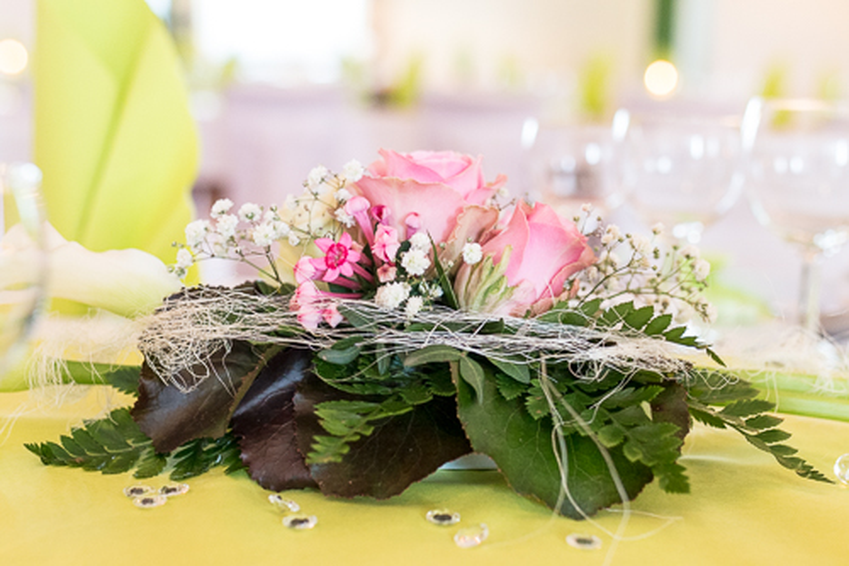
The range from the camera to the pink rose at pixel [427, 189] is 477 mm.
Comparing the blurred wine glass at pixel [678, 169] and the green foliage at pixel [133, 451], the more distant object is the blurred wine glass.
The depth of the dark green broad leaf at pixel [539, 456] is 439 mm.
